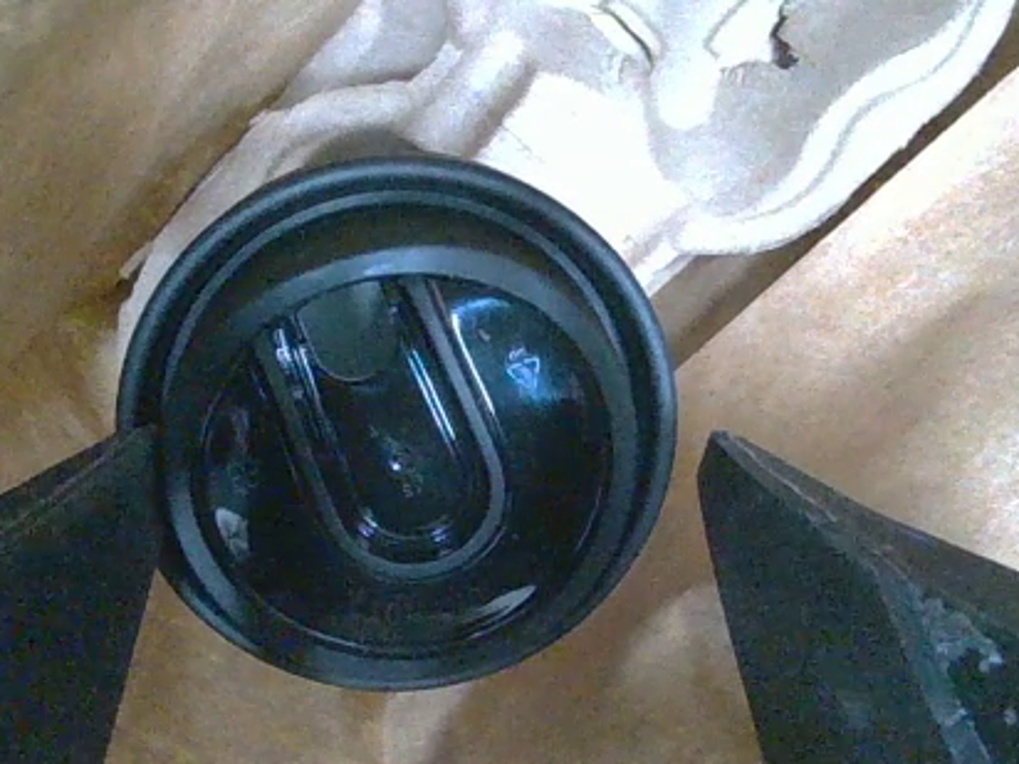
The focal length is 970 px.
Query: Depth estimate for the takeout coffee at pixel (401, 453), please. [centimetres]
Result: 14.4 cm
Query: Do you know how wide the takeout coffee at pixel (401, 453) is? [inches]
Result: 3.3 in
